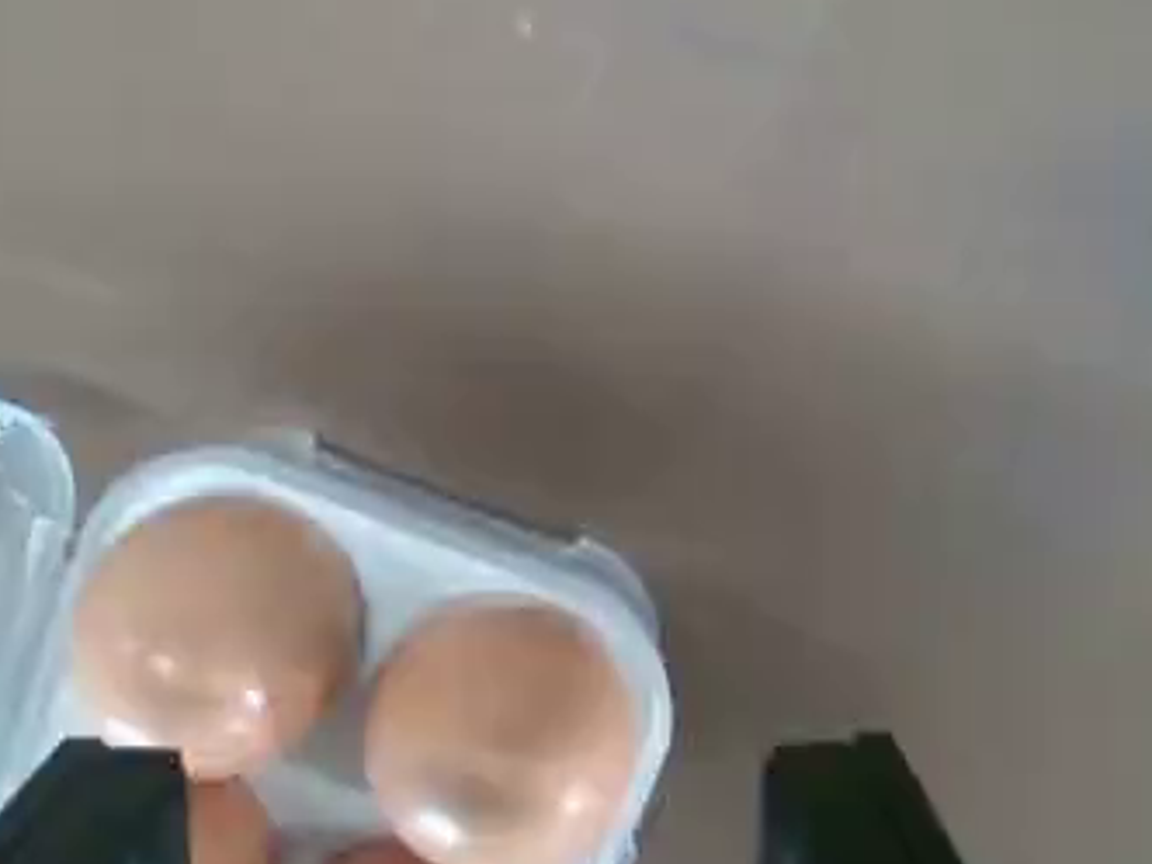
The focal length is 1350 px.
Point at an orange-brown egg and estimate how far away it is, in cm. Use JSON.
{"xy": [501, 726], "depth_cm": 20.5}
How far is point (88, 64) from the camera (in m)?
0.246
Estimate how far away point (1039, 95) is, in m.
0.234
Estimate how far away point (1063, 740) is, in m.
0.247
